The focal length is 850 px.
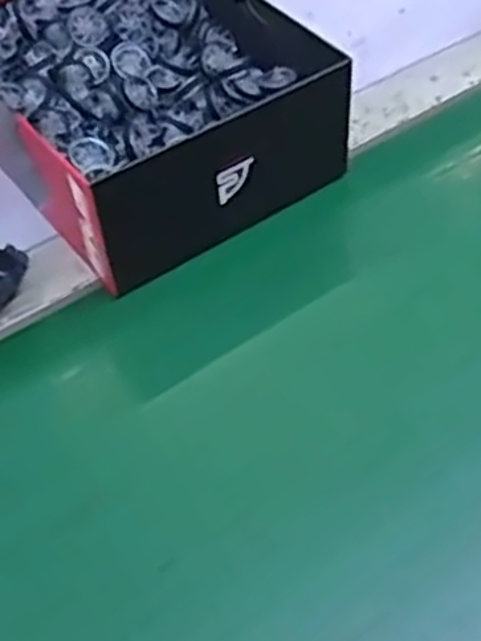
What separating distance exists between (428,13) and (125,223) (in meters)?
0.370

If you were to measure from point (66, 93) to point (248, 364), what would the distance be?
229 millimetres

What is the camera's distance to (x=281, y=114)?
1.679ft

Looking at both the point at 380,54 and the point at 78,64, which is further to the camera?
the point at 380,54

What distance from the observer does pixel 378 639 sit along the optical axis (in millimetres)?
624

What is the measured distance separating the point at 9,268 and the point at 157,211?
3.75 inches

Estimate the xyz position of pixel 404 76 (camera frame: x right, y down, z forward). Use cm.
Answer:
(12.7, -18.8, 64.7)

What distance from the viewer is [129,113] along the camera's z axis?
1.926 feet

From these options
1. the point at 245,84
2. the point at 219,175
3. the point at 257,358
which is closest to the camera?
the point at 219,175

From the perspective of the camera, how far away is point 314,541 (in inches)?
24.68

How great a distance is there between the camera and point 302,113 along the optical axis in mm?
520

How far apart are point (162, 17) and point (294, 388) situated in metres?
0.288

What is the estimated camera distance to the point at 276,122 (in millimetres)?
514

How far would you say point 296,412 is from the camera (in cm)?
64.4

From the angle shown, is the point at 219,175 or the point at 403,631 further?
the point at 403,631

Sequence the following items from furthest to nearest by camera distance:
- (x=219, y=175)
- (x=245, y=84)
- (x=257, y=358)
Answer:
(x=257, y=358) → (x=245, y=84) → (x=219, y=175)

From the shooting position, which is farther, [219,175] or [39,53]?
[39,53]

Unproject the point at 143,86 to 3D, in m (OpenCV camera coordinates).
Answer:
(-0.067, -0.164, 0.598)

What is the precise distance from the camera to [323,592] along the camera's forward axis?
0.622m

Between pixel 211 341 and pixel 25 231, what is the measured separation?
0.152 metres

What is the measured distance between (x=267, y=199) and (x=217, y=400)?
0.163 metres

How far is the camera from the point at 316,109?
52.4 cm

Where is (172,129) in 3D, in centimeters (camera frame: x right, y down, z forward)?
(-4.4, -12.7, 56.4)
